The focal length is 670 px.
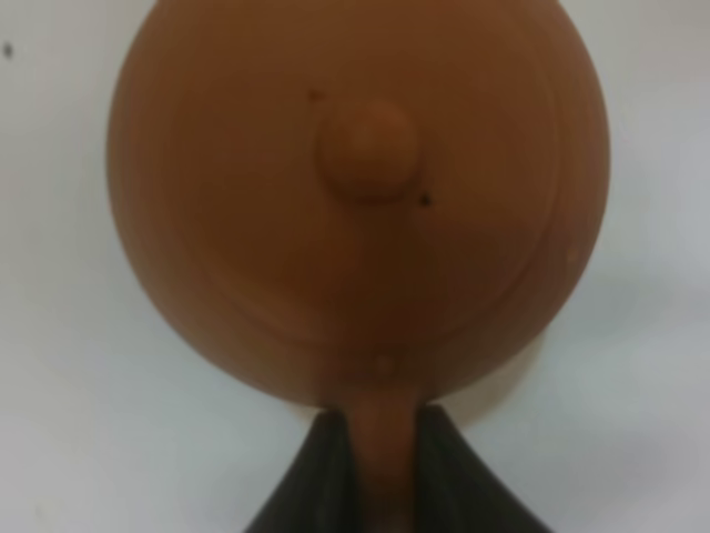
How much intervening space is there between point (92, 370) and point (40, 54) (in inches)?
3.84

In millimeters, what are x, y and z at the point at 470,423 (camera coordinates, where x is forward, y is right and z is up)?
(247, 44, -56)

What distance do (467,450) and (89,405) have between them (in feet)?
0.514

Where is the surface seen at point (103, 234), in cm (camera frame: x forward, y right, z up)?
(21.1, -7.8, 1.1)

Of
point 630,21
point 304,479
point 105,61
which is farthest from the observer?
point 630,21

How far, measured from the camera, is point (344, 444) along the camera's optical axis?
10.2 cm

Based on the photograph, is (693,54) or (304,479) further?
(693,54)

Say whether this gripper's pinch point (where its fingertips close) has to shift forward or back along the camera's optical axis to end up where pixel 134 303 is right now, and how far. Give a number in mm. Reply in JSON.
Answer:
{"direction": "forward", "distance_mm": 96}

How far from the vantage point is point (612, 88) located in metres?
0.244

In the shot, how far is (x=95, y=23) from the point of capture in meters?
0.203

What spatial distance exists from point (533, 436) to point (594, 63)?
13.8 cm

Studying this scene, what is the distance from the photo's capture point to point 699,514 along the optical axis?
0.273 meters

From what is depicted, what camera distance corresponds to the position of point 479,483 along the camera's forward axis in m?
0.088

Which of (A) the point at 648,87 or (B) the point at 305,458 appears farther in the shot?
(A) the point at 648,87

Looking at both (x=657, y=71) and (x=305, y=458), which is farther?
(x=657, y=71)

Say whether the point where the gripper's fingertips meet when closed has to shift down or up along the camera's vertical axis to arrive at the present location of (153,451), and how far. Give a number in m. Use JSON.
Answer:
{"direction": "down", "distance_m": 0.029}

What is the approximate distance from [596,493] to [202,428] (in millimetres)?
153

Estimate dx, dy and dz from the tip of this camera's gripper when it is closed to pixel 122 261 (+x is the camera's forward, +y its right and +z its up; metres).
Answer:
(0.093, -0.077, 0.034)

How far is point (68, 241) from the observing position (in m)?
0.209

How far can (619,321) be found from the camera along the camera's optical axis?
0.256 meters

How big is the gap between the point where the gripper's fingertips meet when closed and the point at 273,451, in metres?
0.121

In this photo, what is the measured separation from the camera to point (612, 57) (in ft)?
0.796

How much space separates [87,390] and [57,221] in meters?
0.054

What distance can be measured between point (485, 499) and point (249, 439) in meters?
0.157

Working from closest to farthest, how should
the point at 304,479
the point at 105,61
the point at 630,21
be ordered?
the point at 304,479
the point at 105,61
the point at 630,21

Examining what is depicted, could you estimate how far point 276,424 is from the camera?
0.758ft

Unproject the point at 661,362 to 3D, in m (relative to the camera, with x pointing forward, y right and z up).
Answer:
(0.262, 0.120, -0.036)
